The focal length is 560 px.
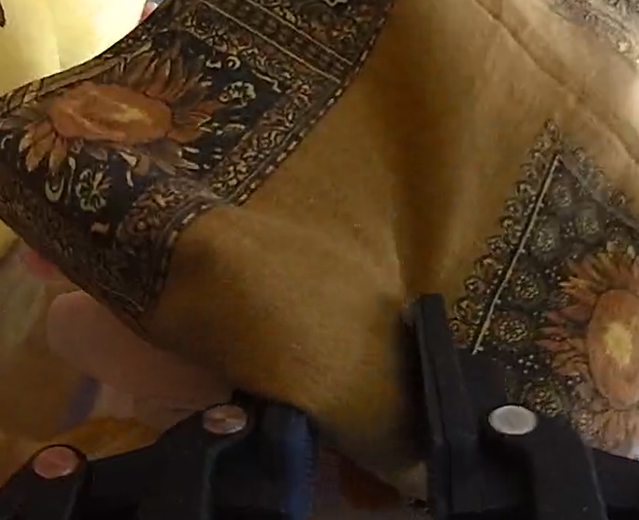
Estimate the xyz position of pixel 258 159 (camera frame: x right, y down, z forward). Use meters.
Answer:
(-0.013, -0.022, 0.122)

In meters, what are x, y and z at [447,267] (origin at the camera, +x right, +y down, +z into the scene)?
(0.029, 0.002, 0.125)

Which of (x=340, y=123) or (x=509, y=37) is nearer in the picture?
(x=340, y=123)

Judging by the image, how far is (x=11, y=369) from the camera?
34.3 cm

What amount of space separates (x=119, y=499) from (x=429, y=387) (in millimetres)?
51

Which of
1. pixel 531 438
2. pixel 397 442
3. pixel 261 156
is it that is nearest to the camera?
pixel 531 438

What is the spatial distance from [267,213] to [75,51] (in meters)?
0.368

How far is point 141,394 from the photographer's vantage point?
148 millimetres

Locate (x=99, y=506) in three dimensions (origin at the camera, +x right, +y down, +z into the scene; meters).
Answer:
(-0.031, 0.035, 0.070)

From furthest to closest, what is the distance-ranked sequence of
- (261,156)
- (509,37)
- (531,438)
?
(509,37) → (261,156) → (531,438)

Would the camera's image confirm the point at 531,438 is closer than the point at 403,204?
Yes

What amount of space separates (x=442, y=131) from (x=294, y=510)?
9.9 centimetres

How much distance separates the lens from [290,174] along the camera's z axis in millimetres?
122

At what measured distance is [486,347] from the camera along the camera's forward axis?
4.63 inches

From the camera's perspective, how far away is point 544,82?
0.156 m

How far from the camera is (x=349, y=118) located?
135mm

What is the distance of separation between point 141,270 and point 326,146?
0.053 meters

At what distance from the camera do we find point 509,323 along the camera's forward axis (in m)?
0.123

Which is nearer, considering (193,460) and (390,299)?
(193,460)

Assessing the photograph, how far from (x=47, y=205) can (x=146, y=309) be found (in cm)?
3.2

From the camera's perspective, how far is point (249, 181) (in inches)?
4.64

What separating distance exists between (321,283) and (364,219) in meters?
0.023

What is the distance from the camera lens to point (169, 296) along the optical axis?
0.324 feet
